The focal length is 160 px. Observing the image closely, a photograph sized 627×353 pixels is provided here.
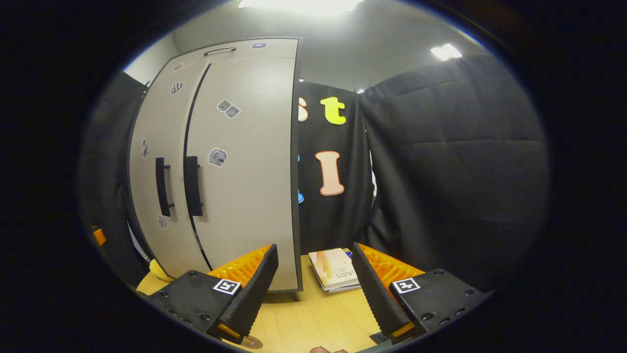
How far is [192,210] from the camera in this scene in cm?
25.3

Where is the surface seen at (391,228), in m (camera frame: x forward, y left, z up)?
(0.836, -0.476, -0.342)

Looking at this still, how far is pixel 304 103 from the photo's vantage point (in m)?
0.928

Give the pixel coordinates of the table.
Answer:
(318, 314)

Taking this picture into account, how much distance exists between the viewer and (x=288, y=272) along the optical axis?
36.9 centimetres

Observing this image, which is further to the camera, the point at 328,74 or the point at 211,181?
the point at 328,74

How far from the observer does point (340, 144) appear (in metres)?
1.014

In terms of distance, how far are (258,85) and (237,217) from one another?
0.354 meters

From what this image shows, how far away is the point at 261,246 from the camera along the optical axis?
13.21 inches

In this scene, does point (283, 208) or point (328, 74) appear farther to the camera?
point (328, 74)

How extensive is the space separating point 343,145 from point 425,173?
57.8cm

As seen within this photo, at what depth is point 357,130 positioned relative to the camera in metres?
1.045

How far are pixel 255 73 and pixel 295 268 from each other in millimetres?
602

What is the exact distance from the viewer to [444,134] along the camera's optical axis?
49.0 cm

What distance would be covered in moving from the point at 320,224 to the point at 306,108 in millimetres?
868

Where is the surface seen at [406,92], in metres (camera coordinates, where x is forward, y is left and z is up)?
(0.644, -0.530, 0.567)

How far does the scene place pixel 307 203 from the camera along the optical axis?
91.7cm

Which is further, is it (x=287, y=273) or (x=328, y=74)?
(x=328, y=74)
